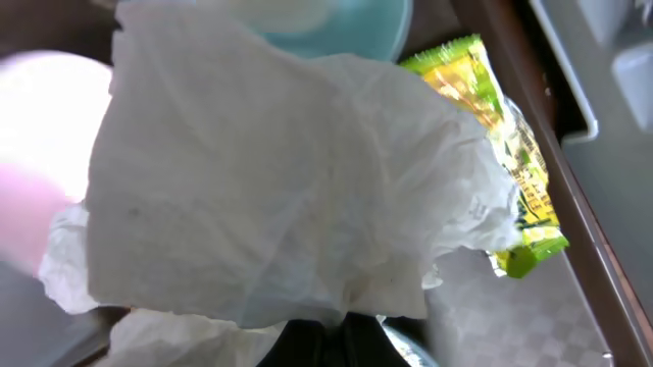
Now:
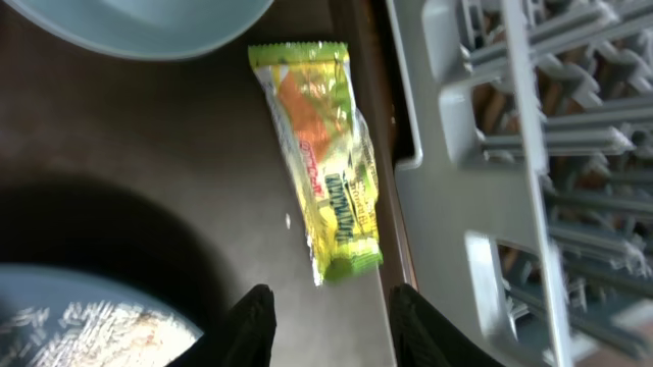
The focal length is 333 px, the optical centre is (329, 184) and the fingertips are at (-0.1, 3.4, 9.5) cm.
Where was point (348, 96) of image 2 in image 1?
[491, 85]
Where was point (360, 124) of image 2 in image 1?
[511, 110]
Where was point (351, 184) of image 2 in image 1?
[514, 172]
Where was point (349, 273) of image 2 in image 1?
[533, 266]
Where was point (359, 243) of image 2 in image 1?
[537, 232]
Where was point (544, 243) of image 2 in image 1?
out of view
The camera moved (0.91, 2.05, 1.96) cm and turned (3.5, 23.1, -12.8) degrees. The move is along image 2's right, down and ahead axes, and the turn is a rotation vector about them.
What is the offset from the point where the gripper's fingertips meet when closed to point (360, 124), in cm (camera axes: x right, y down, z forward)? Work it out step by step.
In image 1: (511, 110)
Lens distortion: small
Corrected for the turn = (511, 110) rotated by (-3.5, -23.1, 12.8) degrees = (369, 162)
Disparity in y = 162 - 124 = 38 px
Pixels from centre = 162 - 184 = -22 px
Depth = (focal length · move down - pixels from centre · move ahead) / disparity = (333 · 2.05 - (-22) · 1.96) / 38 = (682.65 - (-43.12)) / 38 = 725.77 / 38 = 19.1 cm
Right of the camera = (x - centre x) · depth / focal length = (360 - 329) · 19.1 / 333 = 1.8 cm
Down from the camera = (y - centre y) · depth / focal length = (124 - 184) · 19.1 / 333 = -3.4 cm
Offset = (right, down, depth) - fingertips = (1.8, -3.4, 19.1) - (-0.1, 3.4, 9.5) = (1.9, -6.8, 9.6) cm
Between the fingers? no
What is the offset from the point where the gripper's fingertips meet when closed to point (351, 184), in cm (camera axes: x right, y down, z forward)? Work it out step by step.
In image 1: (514, 172)
Lens distortion: small
Corrected for the turn = (514, 172) rotated by (-3.5, -23.1, 12.8) degrees = (361, 215)
Disparity in y = 215 - 184 = 31 px
Pixels from centre = 215 - 184 = 31 px
Depth = (focal length · move down - pixels from centre · move ahead) / disparity = (333 · 2.05 - 31 · 1.96) / 31 = (682.65 - 60.76) / 31 = 621.89 / 31 = 20.1 cm
Right of the camera = (x - centre x) · depth / focal length = (351 - 329) · 20.1 / 333 = 1.3 cm
Down from the camera = (y - centre y) · depth / focal length = (184 - 184) · 20.1 / 333 = 0.0 cm
Offset = (right, down, depth) - fingertips = (1.3, 0.0, 20.1) - (-0.1, 3.4, 9.5) = (1.4, -3.4, 10.6) cm
Between the fingers? no
